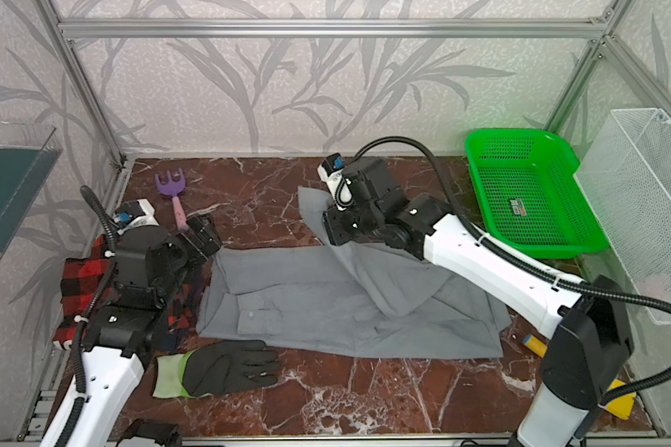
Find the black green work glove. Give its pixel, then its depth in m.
(236, 363), 0.858 m
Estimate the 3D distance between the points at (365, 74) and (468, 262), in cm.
67.4
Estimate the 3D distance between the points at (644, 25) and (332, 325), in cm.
89.0
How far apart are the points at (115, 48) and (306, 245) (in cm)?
64.4
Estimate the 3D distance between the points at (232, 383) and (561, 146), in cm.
99.0
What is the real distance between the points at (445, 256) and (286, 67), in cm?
68.3
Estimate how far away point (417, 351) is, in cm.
89.4
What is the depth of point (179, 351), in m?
0.90
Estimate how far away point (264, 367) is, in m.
0.87
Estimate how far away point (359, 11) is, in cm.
96.9
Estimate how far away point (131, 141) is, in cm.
125.0
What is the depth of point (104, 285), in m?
0.57
